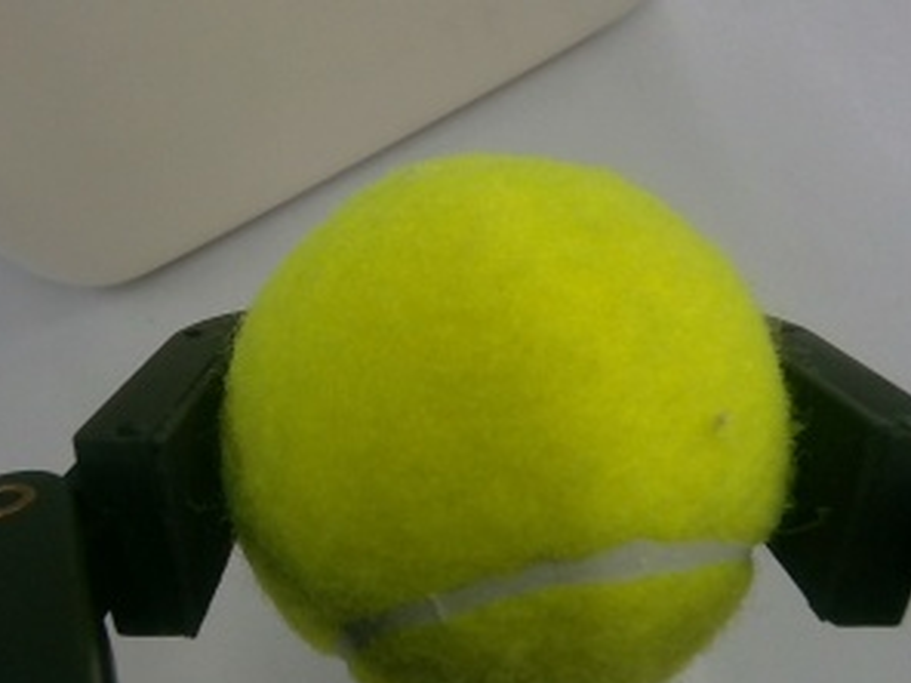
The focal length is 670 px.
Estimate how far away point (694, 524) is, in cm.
6.8
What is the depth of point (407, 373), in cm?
6.8
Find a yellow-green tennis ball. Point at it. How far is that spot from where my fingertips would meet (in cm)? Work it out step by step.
Where the fingertips would meet: pixel (488, 407), depth: about 11.2 cm
Yellow-green tennis ball: pixel (506, 423), depth: about 6.6 cm
Ahead = object depth - fingertip depth = 6.6 - 11.2 = -4.6 cm
Right of the fingertips: about -0.2 cm
Down from the fingertips: about -0.1 cm
Straight-line distance = sqrt(ahead^2 + right^2 + down^2) = sqrt((-4.6)^2 + (-0.2)^2 + (-0.1)^2) = 4.6 cm
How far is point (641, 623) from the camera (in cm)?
6.6
